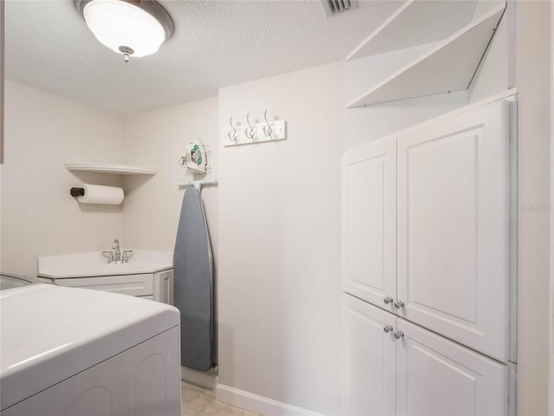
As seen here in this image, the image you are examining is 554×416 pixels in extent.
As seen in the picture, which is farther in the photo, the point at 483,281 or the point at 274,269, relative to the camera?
the point at 274,269

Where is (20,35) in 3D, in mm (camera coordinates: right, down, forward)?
(-1365, -919, 1352)

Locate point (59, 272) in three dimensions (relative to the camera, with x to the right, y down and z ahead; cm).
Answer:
(-161, 48, 188)

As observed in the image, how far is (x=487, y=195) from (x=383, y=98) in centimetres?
84

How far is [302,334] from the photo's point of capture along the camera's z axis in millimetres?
1666

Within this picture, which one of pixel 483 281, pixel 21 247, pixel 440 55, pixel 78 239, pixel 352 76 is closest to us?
pixel 483 281

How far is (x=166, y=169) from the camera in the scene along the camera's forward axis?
231cm

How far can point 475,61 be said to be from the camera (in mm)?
1053

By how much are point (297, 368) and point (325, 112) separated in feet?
5.52

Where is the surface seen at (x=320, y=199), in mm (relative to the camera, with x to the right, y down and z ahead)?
(281, -53, 1634)

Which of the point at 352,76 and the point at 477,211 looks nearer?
the point at 477,211

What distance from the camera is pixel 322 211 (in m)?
1.63

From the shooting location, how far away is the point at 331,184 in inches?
63.2

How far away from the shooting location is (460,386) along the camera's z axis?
86 centimetres

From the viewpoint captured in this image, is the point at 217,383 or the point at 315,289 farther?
the point at 217,383

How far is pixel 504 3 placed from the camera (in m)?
0.79

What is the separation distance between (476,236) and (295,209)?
1036 millimetres

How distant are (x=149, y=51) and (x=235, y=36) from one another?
0.45m

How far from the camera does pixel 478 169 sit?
81 centimetres

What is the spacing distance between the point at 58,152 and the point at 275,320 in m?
2.19

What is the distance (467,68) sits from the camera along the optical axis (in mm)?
1099

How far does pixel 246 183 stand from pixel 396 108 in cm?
106

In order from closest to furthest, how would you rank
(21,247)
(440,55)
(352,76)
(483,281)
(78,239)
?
(483,281), (440,55), (352,76), (21,247), (78,239)
